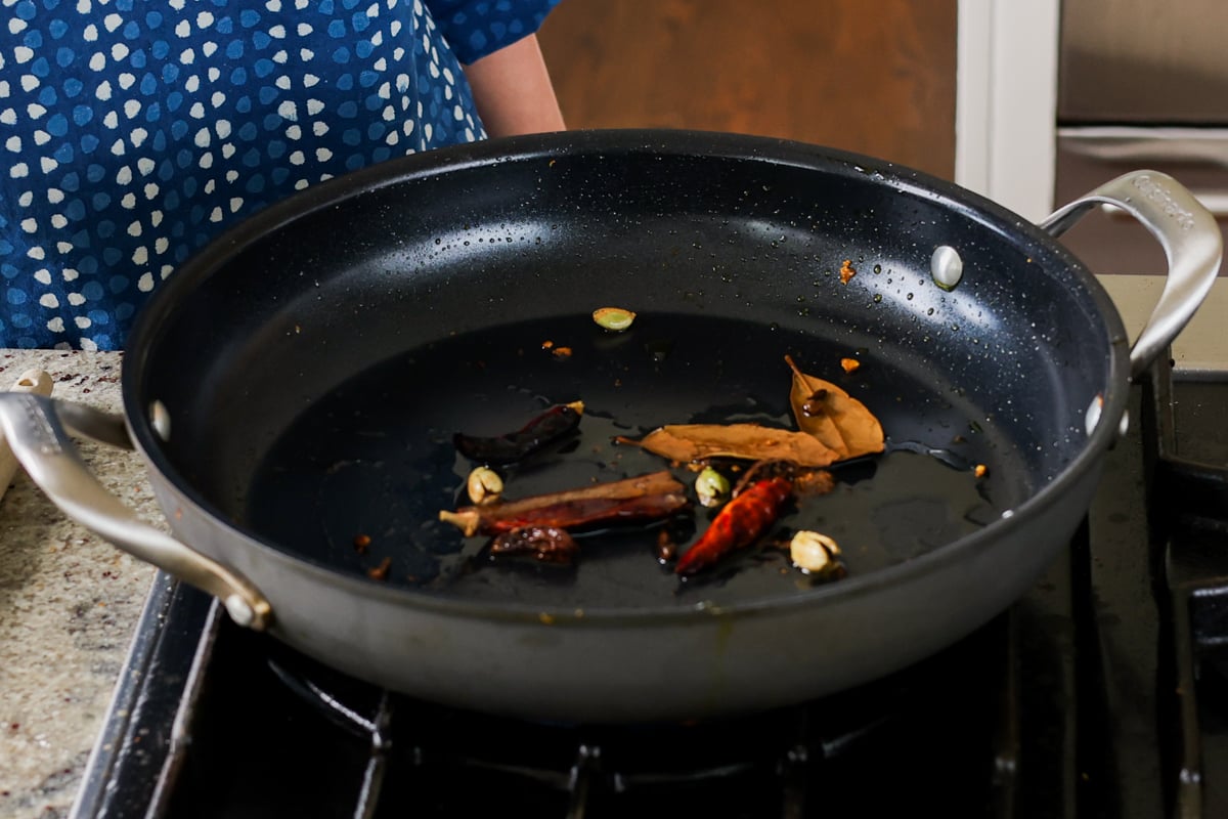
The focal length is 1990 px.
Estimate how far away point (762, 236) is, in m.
0.677
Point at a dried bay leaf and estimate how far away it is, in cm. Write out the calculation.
Pixel: (833, 415)
Opposite edges: (785, 360), (880, 450)
Span in the image = √((880 - 785)² + (450 - 360)²) = 131 px
Real span ≈ 4.0 cm
Depth = focal length × real span / span in the image = 1990 × 4.0 / 131 = 60.8 cm
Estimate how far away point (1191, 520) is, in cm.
56.8
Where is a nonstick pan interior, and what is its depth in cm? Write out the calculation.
Pixel: (707, 340)
Opposite edges: (147, 370), (1112, 340)
Span in the image = √((1112 - 147)² + (370 - 340)²) = 965 px
Real span ≈ 30.8 cm
Depth = focal length × real span / span in the image = 1990 × 30.8 / 965 = 63.5 cm
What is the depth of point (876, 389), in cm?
62.1
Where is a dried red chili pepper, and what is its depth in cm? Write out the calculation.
Pixel: (522, 436)
Opposite edges: (465, 456), (583, 411)
Span in the image = √((583 - 465)² + (456 - 411)²) = 126 px
Real span ≈ 3.8 cm
Depth = focal length × real span / span in the image = 1990 × 3.8 / 126 = 60.0 cm
